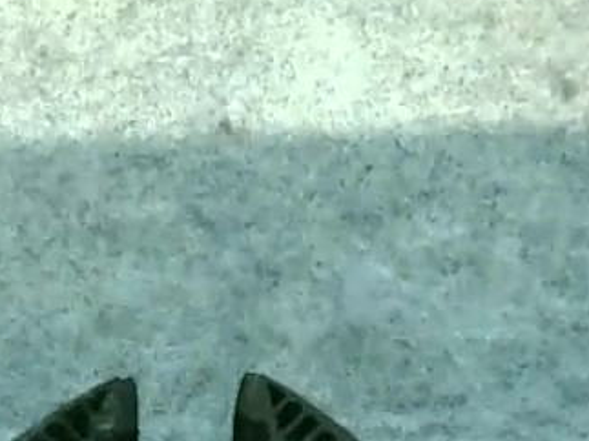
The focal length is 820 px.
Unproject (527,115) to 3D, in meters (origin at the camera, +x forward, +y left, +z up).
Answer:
(0.186, -0.050, 0.023)

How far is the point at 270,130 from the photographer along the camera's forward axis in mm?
184

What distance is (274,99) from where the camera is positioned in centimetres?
18.8

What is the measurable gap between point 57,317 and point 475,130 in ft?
0.32

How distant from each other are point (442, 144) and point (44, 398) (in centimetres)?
10.0

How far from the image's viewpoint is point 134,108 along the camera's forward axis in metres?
0.19

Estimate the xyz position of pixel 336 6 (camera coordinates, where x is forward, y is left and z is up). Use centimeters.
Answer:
(19.7, -1.0, 5.0)

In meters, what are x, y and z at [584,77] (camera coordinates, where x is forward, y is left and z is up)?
(0.190, -0.063, 0.031)

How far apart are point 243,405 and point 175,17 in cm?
11.1

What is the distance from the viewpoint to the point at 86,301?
169mm

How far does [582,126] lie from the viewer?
7.29 inches

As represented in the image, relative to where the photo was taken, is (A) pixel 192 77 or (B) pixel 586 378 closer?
(B) pixel 586 378

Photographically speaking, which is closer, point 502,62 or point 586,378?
point 586,378

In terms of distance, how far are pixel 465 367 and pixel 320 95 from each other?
67mm

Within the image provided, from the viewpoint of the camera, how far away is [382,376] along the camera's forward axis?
164mm

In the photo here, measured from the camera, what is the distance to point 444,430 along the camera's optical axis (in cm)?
16.1

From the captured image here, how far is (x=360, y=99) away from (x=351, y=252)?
0.04m

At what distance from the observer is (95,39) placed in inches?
7.64

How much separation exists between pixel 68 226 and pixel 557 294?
0.10 m

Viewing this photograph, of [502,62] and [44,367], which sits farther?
[502,62]

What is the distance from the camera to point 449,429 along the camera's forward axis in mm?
161
